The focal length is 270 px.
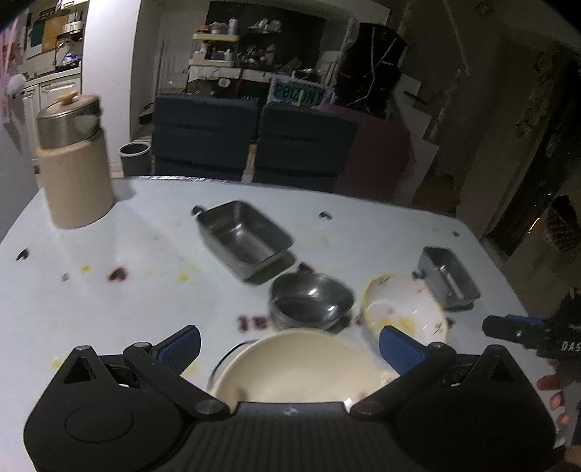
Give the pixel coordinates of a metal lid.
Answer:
(69, 126)

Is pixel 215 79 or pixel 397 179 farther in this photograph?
pixel 397 179

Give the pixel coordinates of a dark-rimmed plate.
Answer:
[227,359]

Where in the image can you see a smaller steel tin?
(449, 278)

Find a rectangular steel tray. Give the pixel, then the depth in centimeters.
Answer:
[245,238], 45.7 centimeters

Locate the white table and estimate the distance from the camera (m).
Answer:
(109,320), 0.289 m

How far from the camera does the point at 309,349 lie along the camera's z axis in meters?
0.283

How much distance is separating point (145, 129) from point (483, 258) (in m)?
2.350

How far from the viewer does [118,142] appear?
163.3 cm

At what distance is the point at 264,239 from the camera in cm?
44.8

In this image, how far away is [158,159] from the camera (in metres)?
0.899

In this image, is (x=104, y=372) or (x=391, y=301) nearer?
(x=104, y=372)

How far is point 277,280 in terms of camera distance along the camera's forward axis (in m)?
0.350

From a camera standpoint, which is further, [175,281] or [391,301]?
[391,301]

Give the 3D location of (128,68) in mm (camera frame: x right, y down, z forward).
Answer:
(-1114, -1366, 1240)

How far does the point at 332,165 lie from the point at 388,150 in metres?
1.195

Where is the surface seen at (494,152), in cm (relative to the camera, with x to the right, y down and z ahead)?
(210.5, -117.3, 201.9)

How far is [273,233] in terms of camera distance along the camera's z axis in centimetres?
43.3

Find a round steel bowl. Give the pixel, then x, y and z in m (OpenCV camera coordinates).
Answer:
(312, 303), at (0.032, 0.053, 0.381)

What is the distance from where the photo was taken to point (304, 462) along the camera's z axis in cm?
4.3

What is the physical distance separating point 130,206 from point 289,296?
1.152 feet

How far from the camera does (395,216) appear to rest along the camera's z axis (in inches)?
25.35

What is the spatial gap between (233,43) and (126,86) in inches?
32.51
